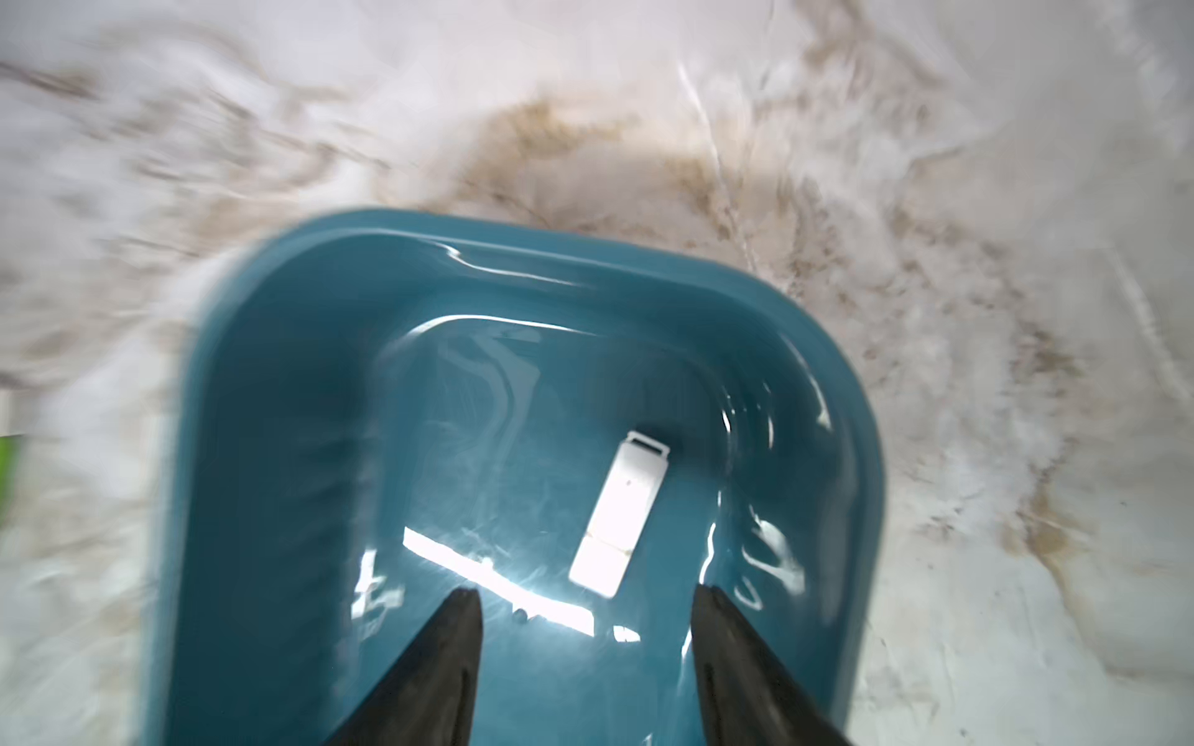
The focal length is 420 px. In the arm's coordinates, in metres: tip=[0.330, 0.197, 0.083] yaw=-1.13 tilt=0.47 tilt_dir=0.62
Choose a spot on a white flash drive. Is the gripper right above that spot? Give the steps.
White flash drive: at (640, 462)
Where the gripper would land: (604, 522)
Offset right in the image ≈ 0.012 m
Offset up in the image ≈ 0.021 m
Image right, in the arm's axes = (cos(yaw), sin(yaw)) = (cos(-1.13), sin(-1.13)) = (0.427, -0.904)
Image up, in the arm's axes = (-sin(yaw), cos(yaw)) = (0.904, 0.427)
Move = offset right × image right + offset up × image up = 0.012 × (0.427, -0.904) + 0.021 × (0.904, 0.427) = (0.024, -0.002) m
Target = tip + move = (0.330, 0.197) + (0.024, -0.002) = (0.354, 0.195) m
Distance to move = √(0.024² + (-0.002)²) = 0.024 m
Lined up (within 0.02 m)? 0.024 ≥ 0.02, so no
